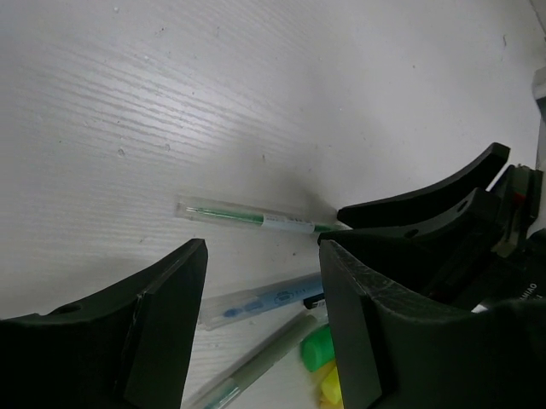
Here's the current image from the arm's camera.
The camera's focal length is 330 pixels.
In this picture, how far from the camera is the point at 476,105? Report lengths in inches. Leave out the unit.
17.8
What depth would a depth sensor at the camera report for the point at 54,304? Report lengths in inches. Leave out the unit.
5.9
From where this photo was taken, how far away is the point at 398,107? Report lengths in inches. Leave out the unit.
12.8
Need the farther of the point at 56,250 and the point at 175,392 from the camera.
point at 56,250
